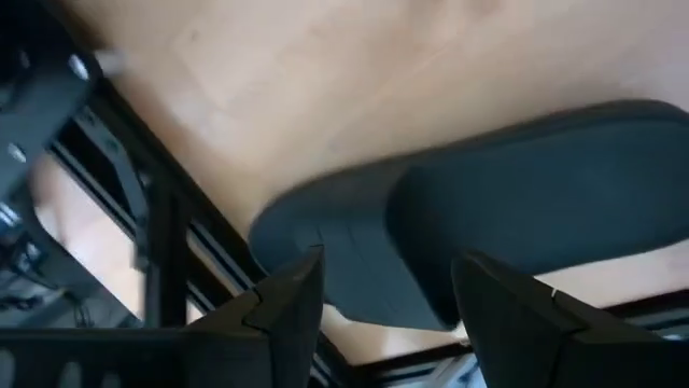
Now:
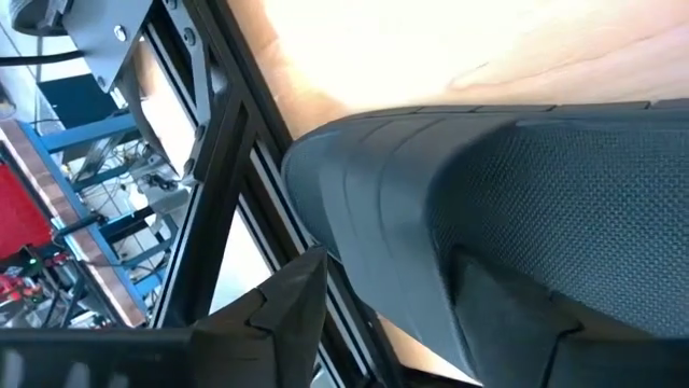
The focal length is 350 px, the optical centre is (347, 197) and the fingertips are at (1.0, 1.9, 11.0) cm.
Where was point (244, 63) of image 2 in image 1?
[167, 160]
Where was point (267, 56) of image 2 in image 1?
[183, 151]
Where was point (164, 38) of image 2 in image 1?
[75, 151]
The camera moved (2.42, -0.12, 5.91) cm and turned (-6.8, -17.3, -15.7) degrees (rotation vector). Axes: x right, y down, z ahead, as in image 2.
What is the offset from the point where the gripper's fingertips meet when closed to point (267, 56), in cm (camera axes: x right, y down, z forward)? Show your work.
Same point in image 1: (183, 151)
Lens distortion: small
With the camera's turn undone = (183, 151) rotated by (6.8, 17.3, 15.7) degrees = (318, 87)
Parallax in x = 318 − 267 = 51 px
Pixels from centre = 318 − 347 = -29 px
Depth = (focal length × move right − pixels from centre × move ahead) / parallax = (350 × 2.42 − (-29) × 5.91) / 51 = (847 − (-171.39)) / 51 = 1018.39 / 51 = 20.0 cm
Right of the camera = (x − centre x) × depth / focal length = (267 − 347) × 20.0 / 350 = -4.6 cm
Down from the camera = (y − centre y) × depth / focal length = (56 − 197) × 20.0 / 350 = -8.1 cm
From the fingertips = (right, down, depth) − fingertips = (-4.6, -8.1, 20.0) − (1.0, 1.9, 11.0) = (-5.6, -10.0, 9.0) cm
Between the fingers? no
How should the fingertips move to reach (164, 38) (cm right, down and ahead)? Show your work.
Same point in image 1: (75, 151)
Lens distortion: small
With the camera's turn undone = (75, 151) rotated by (6.8, 17.3, 15.7) degrees = (233, 68)
Parallax in x = 233 − 164 = 69 px
Pixels from centre = 233 − 347 = -114 px
Depth = (focal length × move right − pixels from centre × move ahead) / parallax = (350 × 2.42 − (-114) × 5.91) / 69 = (847 − (-673.74)) / 69 = 1520.74 / 69 = 22.0 cm
Right of the camera ≈ -11.7 cm
Down from the camera ≈ -10.1 cm
From the fingertips = (right, down, depth) − fingertips = (-11.7, -10.1, 22.0) − (1.0, 1.9, 11.0) = (-12.7, -12.0, 11.0) cm
Between the fingers? no
